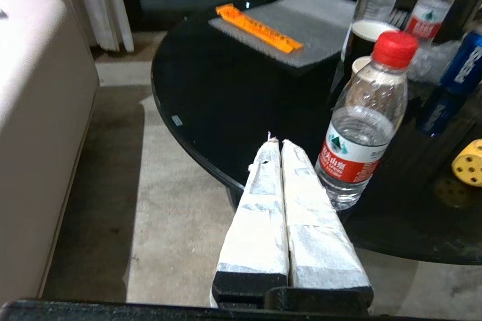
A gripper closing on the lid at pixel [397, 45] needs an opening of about 3.1 cm.
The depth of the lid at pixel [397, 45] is 22.7 cm.
